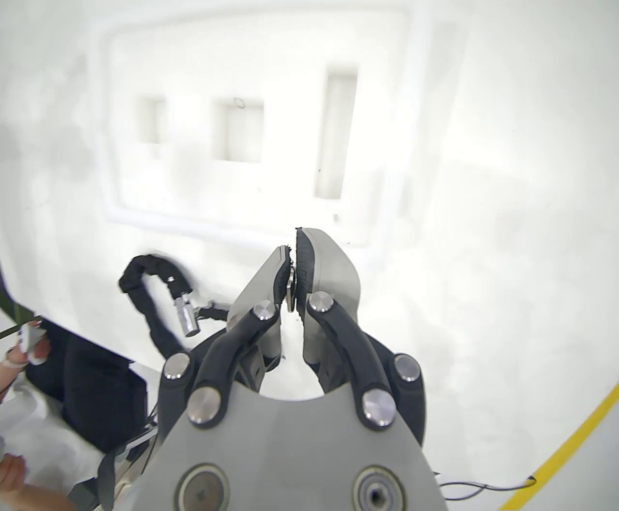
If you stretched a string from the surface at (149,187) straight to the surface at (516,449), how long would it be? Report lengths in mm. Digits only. 535
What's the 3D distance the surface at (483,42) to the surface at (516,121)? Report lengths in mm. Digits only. 66
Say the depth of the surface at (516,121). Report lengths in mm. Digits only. 168
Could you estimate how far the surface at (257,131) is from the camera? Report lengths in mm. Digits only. 200
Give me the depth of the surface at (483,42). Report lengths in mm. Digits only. 157
